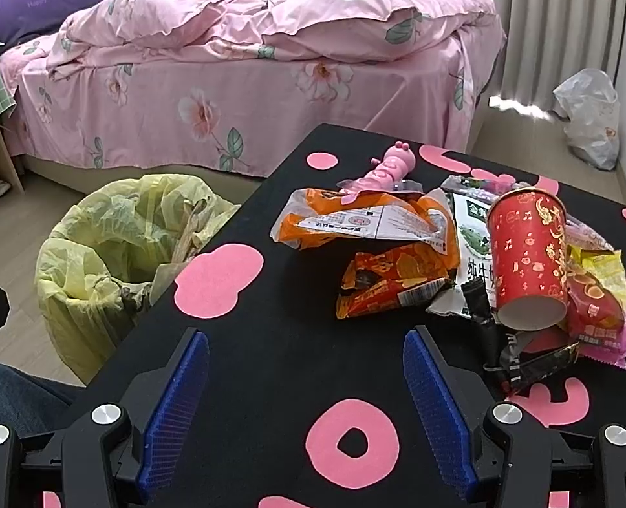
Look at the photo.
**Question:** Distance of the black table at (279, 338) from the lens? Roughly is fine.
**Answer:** 28 cm

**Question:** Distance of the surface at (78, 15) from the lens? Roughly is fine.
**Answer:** 86 cm

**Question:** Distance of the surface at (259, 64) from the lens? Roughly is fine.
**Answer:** 67 cm

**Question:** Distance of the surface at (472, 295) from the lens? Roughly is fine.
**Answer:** 27 cm

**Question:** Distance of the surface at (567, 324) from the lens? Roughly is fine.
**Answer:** 26 cm

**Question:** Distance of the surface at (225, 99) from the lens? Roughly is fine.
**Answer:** 75 cm

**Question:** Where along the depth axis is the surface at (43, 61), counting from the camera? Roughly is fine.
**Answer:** 111 cm

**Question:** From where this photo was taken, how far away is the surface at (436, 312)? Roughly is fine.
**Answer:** 28 cm

